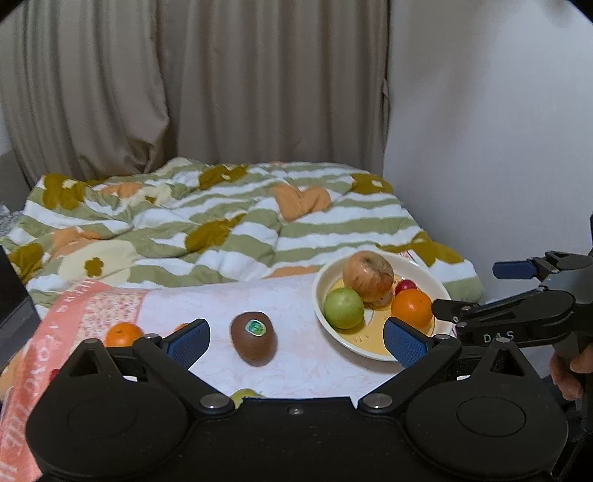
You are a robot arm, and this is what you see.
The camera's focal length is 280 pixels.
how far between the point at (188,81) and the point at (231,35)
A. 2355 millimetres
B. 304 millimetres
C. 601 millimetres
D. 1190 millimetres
B
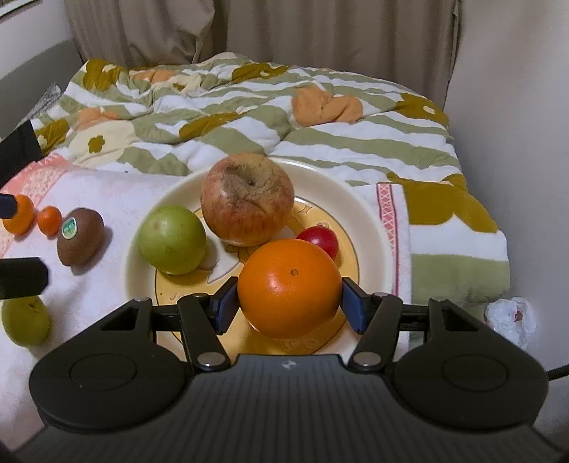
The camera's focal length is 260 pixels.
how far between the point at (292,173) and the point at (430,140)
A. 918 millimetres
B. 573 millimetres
B
